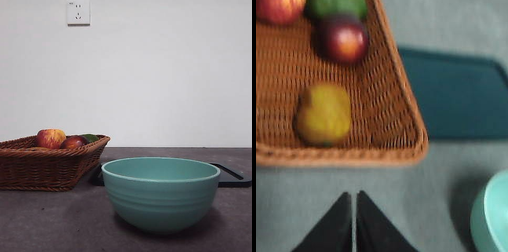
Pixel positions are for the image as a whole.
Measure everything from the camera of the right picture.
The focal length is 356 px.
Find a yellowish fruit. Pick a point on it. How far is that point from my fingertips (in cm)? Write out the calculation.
Where the fingertips would meet: pixel (357, 202), depth ≈ 12.3 cm
Yellowish fruit: pixel (323, 114), depth ≈ 33.8 cm
Forward = object depth − fingertip depth = 33.8 − 12.3 = 21.5 cm
Right of the fingertips ≈ -3.1 cm
Down from the fingertips ≈ -3.2 cm
Total distance = √(forward² + right² + down²) = √(21.5² + (-3.1)² + (-3.2)²) = 22.0 cm
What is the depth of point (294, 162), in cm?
29.5
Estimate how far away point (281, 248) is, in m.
0.308
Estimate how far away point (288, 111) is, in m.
0.380
